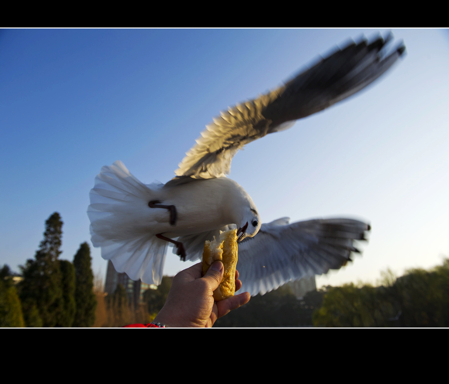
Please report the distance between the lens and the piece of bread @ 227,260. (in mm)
514 mm from the camera.
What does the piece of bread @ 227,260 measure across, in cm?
My estimate is 5.6 cm.
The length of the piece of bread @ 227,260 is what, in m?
Approximately 0.110 m.
